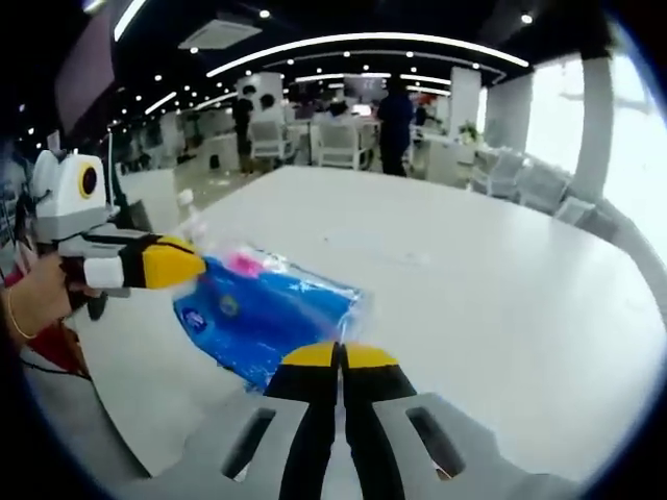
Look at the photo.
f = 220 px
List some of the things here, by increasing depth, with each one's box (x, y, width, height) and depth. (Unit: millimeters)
1. white office chair: [471, 151, 53, 47], 1747 mm
2. white office chair: [318, 122, 51, 48], 2293 mm
3. green potted plant: [459, 121, 21, 23], 2357 mm
4. white desk: [422, 129, 55, 36], 2391 mm
5. white office chair: [249, 121, 46, 39], 2518 mm
6. computer monitor: [352, 104, 20, 13], 2751 mm
7. white desk: [200, 132, 39, 39], 3602 mm

